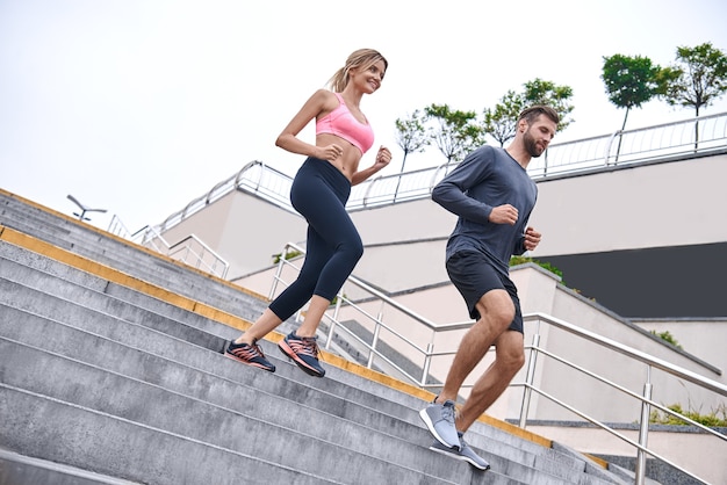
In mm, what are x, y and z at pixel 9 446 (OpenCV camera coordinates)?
(-1055, 608, 2146)

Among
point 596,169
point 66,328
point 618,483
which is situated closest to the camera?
point 66,328

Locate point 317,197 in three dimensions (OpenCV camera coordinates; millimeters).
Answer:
(-240, -234, 3764)

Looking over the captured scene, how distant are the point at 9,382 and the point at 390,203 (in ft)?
54.6

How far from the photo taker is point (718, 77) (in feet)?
60.6

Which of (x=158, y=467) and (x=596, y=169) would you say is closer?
(x=158, y=467)

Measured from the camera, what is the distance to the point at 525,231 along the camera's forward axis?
154 inches

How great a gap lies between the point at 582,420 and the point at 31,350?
6342mm

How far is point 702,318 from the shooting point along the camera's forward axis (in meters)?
11.2

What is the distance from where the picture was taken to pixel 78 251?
8.61 metres

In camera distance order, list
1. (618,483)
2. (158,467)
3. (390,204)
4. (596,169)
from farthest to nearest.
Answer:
(390,204) > (596,169) > (618,483) > (158,467)

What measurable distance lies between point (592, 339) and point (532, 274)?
3.46 meters

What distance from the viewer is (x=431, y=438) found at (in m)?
4.03

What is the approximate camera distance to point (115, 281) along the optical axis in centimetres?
521

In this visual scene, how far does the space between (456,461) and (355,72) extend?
217 cm

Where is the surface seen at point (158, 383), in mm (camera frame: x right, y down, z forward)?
(-878, 604, 3082)

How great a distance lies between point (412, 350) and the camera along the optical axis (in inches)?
384

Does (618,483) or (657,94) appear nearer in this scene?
(618,483)

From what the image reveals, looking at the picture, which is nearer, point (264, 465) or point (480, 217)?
point (264, 465)

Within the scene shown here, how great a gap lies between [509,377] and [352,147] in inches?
59.2

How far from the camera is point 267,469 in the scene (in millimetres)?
2506

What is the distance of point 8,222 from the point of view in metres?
7.96

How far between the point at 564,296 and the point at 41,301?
709 cm
